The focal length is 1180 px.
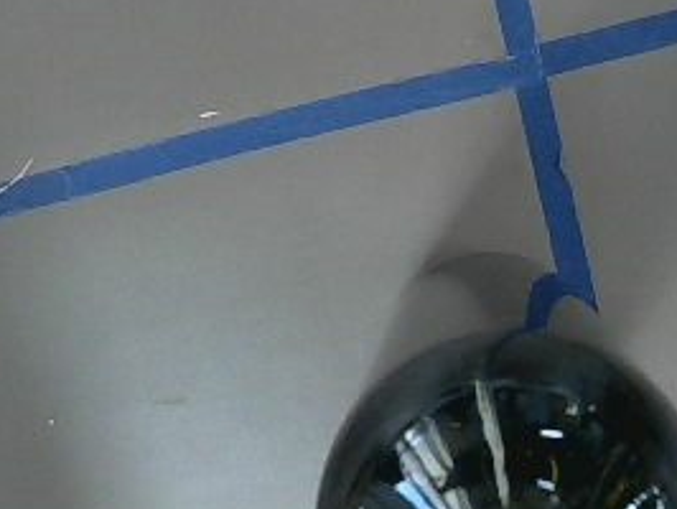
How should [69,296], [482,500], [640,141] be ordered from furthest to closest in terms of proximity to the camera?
[69,296]
[640,141]
[482,500]

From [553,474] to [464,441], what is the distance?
0.054 feet

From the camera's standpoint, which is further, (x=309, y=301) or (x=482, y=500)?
(x=309, y=301)

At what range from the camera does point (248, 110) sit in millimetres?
356

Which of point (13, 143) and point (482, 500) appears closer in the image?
point (482, 500)

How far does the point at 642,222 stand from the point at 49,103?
181mm

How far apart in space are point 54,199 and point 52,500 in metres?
0.094

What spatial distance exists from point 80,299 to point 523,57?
153 mm

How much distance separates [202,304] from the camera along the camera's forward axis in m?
0.365

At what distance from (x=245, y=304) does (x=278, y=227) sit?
0.026 m

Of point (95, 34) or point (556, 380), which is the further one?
point (95, 34)

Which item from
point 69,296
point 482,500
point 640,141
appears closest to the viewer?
point 482,500

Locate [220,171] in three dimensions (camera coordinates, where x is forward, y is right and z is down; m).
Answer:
(0.359, -0.035, -0.025)

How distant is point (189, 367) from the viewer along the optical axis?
14.49 inches

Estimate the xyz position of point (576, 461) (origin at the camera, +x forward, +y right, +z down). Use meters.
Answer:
(0.197, 0.040, 0.035)

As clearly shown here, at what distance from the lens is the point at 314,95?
35.3 cm

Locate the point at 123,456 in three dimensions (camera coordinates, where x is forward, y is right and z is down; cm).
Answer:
(37.4, -6.6, 6.3)

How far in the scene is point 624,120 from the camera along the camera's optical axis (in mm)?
344

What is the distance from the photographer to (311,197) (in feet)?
1.172

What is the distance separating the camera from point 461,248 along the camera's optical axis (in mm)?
354

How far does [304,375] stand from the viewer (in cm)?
36.5

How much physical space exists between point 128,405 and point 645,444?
0.678 ft

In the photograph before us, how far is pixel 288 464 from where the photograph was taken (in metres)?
0.369
